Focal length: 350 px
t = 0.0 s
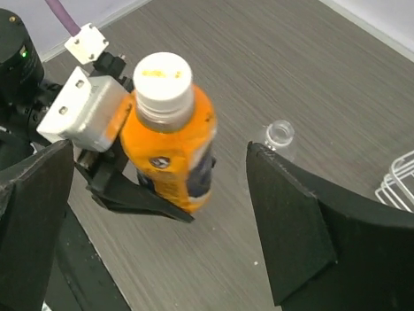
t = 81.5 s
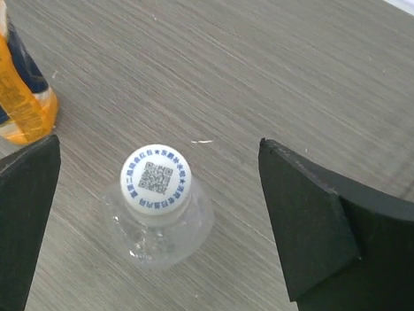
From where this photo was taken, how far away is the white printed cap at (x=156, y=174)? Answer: 13.7 cm
